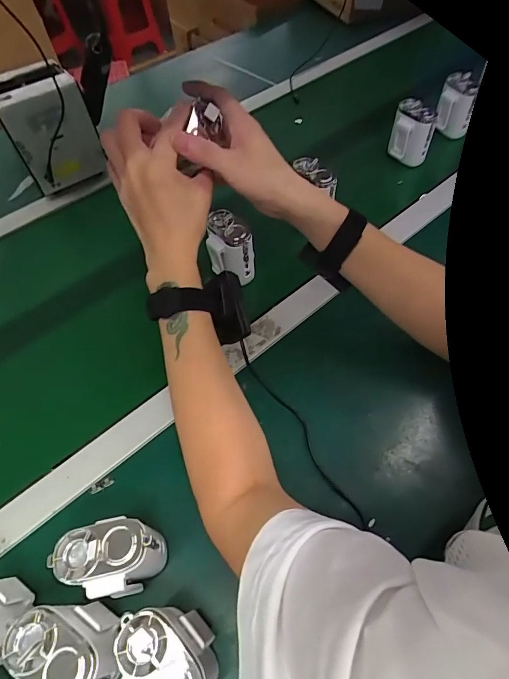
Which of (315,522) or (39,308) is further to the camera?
(39,308)

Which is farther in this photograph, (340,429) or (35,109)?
(35,109)

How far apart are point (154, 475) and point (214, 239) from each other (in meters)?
0.29

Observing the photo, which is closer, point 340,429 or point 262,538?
point 262,538

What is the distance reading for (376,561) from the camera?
0.638ft

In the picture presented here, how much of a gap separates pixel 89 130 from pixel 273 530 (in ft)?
2.23

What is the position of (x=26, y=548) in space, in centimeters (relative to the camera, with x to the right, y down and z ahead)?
(-21.5, 19.7, 37.2)

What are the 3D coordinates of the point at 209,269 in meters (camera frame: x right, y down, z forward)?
(-0.062, -0.096, 0.543)

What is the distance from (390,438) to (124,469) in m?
0.28

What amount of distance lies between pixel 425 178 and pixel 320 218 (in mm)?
431

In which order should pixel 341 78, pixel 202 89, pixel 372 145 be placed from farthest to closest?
pixel 341 78 → pixel 372 145 → pixel 202 89

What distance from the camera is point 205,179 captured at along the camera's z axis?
0.37 meters

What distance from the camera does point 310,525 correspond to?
233 mm

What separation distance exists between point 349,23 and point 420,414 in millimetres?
986

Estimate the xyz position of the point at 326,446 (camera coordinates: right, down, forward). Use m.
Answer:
(0.076, 0.114, 0.418)

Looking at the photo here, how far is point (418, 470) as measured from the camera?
39.9cm

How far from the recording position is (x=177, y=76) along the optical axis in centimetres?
93.0

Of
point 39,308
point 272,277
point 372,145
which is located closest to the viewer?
point 39,308

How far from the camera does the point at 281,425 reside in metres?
0.42

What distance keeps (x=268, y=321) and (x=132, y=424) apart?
0.20 m

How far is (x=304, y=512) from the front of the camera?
24.8cm

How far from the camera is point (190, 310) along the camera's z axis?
35.8 cm

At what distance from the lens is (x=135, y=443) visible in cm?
42.6
